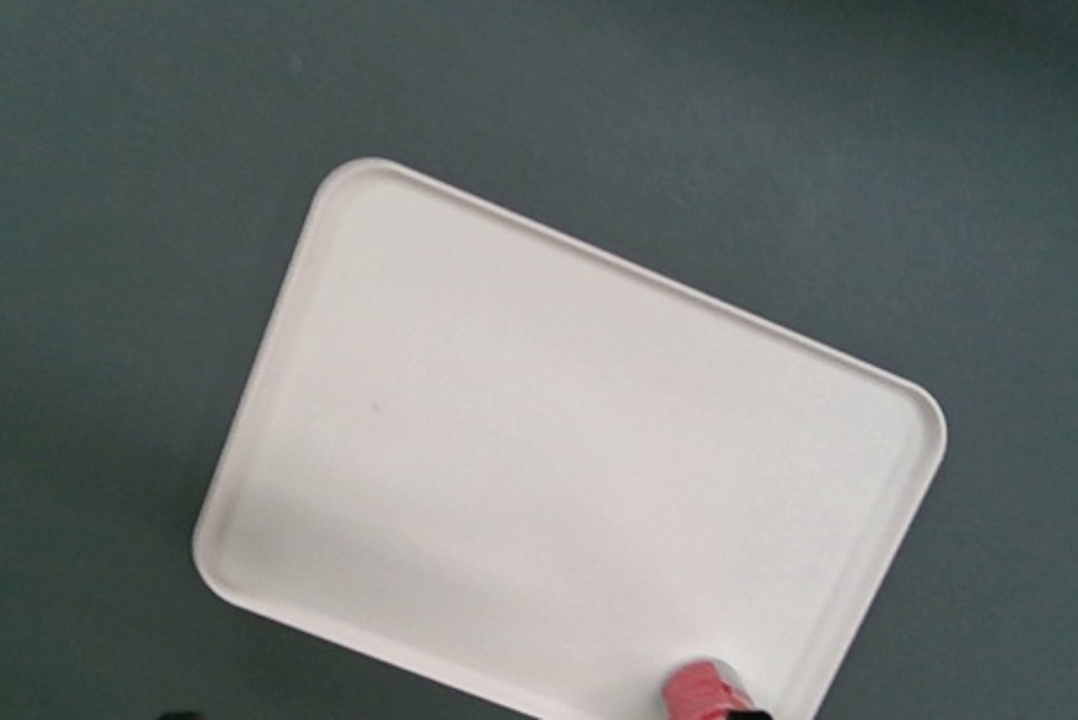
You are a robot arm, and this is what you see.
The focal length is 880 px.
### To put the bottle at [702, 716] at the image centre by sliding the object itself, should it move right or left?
Left

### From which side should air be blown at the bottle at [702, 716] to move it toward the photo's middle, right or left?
Right

